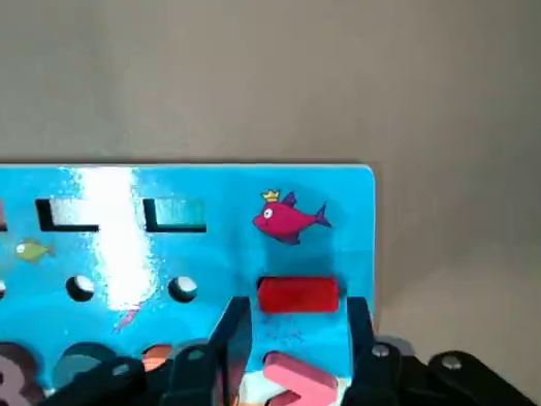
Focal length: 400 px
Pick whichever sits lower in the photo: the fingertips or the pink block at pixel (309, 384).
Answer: The pink block at pixel (309, 384) is lower in the photo.
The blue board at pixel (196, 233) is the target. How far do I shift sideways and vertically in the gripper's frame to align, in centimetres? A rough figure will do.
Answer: The sideways and vertical offset from the gripper's axis to the blue board at pixel (196, 233) is 4 centimetres left and 3 centimetres up.
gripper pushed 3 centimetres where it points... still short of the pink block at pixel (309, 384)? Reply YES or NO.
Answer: NO
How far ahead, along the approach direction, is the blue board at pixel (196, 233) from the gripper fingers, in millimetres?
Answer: For the fingertips to be even with the blue board at pixel (196, 233), the arm must advance 15 millimetres.
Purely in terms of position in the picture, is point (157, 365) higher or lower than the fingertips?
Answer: Point (157, 365) is lower in the picture.
